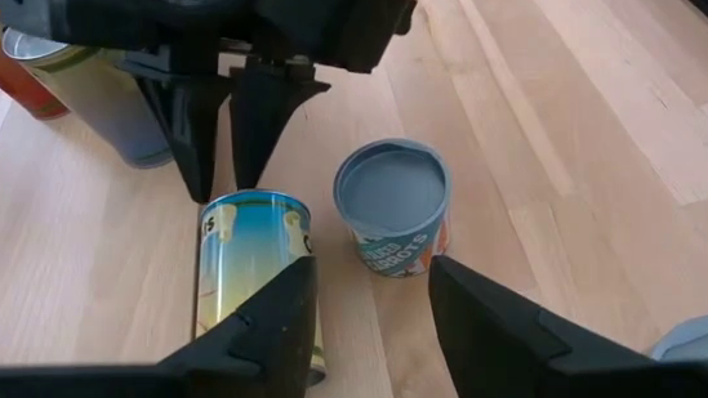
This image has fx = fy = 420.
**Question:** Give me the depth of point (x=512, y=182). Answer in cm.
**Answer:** 28.2cm

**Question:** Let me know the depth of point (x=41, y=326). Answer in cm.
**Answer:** 23.7cm

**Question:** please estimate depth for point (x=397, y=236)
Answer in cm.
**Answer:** 21.3cm

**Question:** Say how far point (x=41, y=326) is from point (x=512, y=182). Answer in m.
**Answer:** 0.307m

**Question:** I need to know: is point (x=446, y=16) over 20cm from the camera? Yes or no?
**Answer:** Yes

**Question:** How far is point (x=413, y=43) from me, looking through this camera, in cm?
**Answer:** 37.7cm

